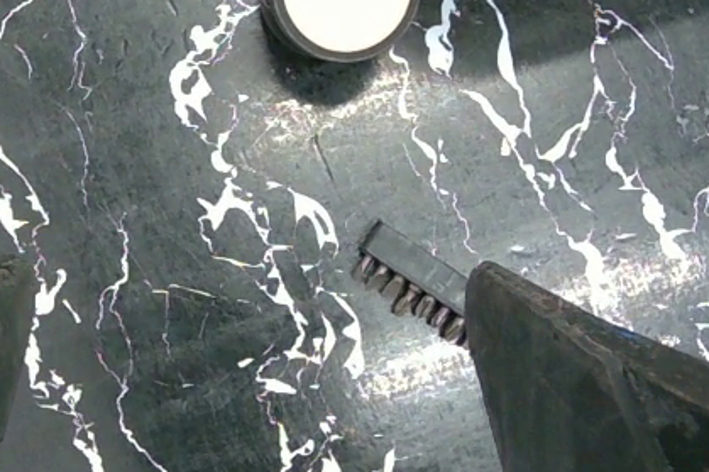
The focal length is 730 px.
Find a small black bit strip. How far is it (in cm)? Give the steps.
Pixel: (403, 273)
Endpoints: (398, 315), (435, 259)
Span in the image = √((435 − 398)² + (315 − 259)²) = 67 px
Real span ≈ 2.8 cm
Depth = focal length × real span ÷ span in the image = 730 × 2.8 ÷ 67 = 30.5 cm
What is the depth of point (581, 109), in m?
0.305
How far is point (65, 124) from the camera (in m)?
0.306
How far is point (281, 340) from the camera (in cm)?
29.8
